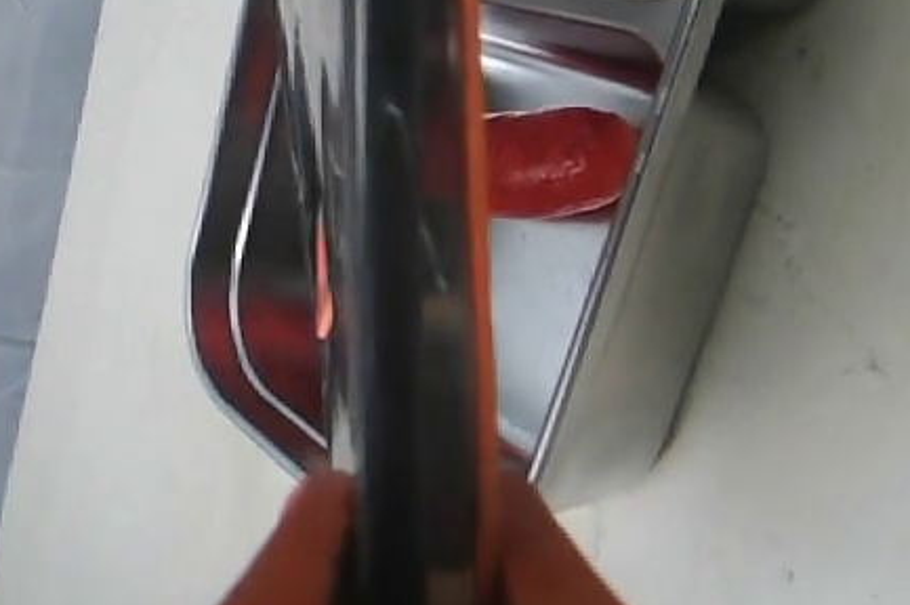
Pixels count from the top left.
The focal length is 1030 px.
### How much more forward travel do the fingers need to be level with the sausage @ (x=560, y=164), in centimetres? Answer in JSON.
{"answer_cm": 14.9}

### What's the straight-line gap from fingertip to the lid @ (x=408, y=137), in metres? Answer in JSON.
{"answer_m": 0.061}

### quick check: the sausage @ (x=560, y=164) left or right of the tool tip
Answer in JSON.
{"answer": "right"}

